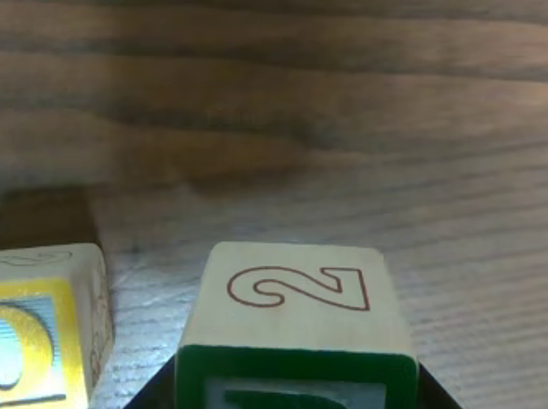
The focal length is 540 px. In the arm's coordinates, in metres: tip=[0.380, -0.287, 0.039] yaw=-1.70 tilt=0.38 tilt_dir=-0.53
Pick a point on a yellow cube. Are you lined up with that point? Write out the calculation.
Yellow cube: pixel (12, 314)
Where the gripper would land: (276, 383)
Offset right in the picture: about -0.050 m
Offset up in the picture: about 0.009 m
Picture right, in the arm's axes = (cos(yaw), sin(yaw)) = (cos(-1.70), sin(-1.70)) = (-0.129, -0.992)
Picture up, in the arm's axes = (-sin(yaw), cos(yaw)) = (0.992, -0.129)
Move = offset right * picture right + offset up * picture up = -0.050 * (-0.129, -0.992) + 0.009 * (0.992, -0.129) = (0.015, 0.048) m
Target = tip + move = (0.380, -0.287) + (0.015, 0.048) = (0.395, -0.239) m
Distance to move = sqrt(0.015^2 + 0.048^2) = 0.050 m
Lined up (within 0.02 m)? 0.050 >= 0.02, so no
